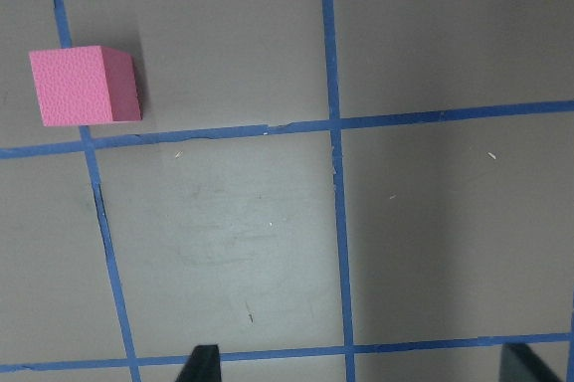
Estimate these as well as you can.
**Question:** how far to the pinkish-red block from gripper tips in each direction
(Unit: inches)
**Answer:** 8.2 in to the left / 4.5 in up / 9.2 in forward

